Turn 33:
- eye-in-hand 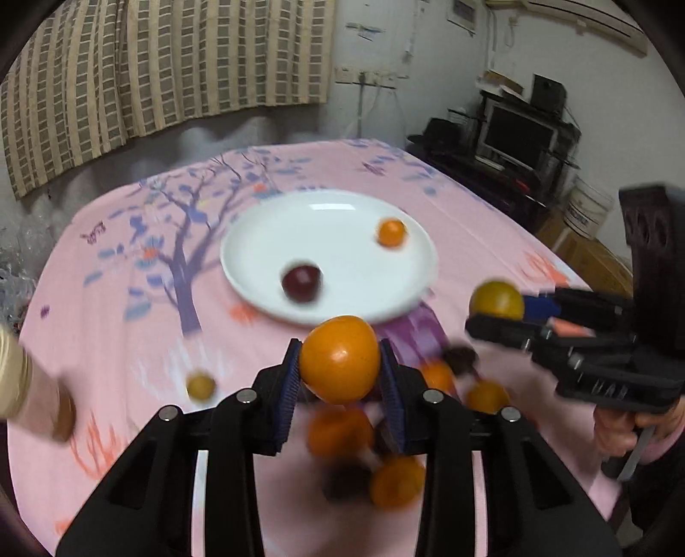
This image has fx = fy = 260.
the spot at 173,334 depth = 229 millimetres
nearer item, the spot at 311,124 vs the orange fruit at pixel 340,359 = the orange fruit at pixel 340,359
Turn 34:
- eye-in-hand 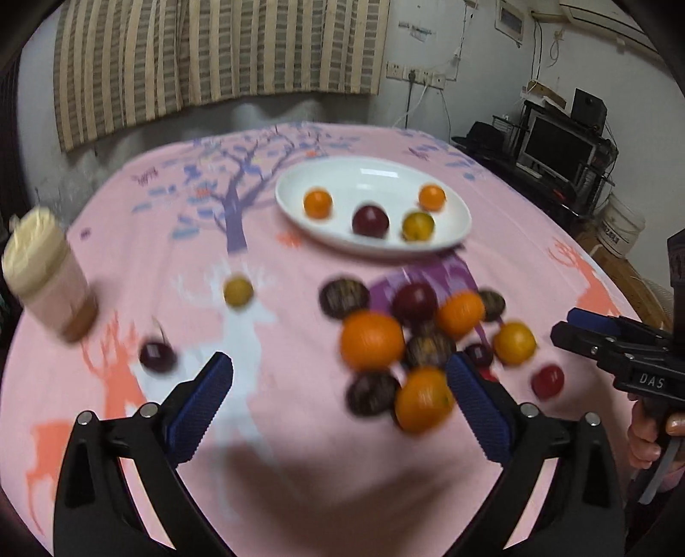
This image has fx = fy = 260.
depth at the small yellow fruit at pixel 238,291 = 209 millimetres
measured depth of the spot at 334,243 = 255 millimetres
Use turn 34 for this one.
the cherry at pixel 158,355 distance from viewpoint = 154 millimetres
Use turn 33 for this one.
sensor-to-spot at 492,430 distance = 63 millimetres
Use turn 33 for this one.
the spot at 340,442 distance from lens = 149 millimetres
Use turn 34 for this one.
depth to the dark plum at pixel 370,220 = 261 millimetres
